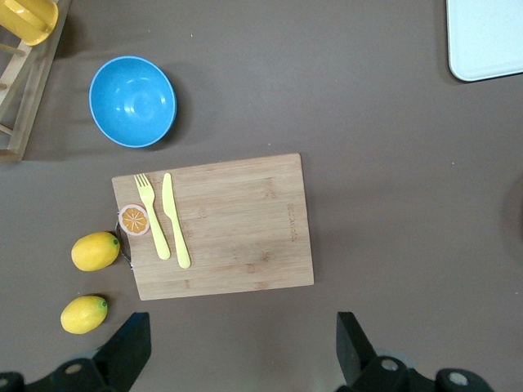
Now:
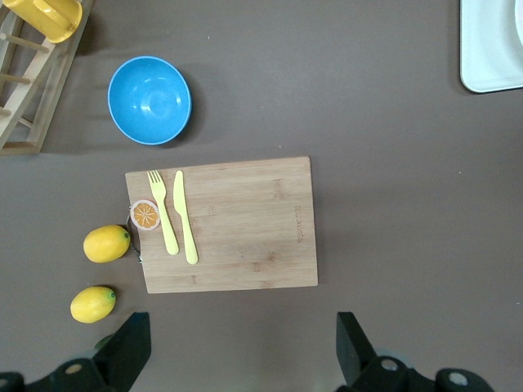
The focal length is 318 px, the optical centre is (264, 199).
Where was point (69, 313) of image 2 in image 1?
[59, 324]
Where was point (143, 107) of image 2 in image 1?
[127, 109]
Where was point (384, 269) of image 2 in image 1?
[380, 265]
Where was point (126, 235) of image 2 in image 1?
[115, 242]
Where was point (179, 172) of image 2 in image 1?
[167, 175]
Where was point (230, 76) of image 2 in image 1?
[215, 74]
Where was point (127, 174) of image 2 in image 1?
[113, 179]
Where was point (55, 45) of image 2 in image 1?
[31, 48]
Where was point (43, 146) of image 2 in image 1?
[25, 153]
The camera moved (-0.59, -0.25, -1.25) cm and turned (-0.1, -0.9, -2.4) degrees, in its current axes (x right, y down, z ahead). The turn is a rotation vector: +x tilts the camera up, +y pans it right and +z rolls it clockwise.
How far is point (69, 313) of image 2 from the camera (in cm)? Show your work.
In image 1: (59, 324)
Lens distortion: small
Corrected for the turn = (59, 324) rotated by (0.1, 0.9, 2.4) degrees = (61, 314)
Shift in x = 61 - 69 = -8 px, too small to triangulate
Estimated depth ≈ 65.4 cm
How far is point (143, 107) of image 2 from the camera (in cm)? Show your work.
In image 1: (127, 109)
Lens distortion: small
Corrected for the turn = (127, 109) rotated by (0.1, 0.9, 2.4) degrees = (137, 103)
Shift in x = 137 - 143 = -6 px, too small to triangulate
Estimated depth ≈ 53.8 cm
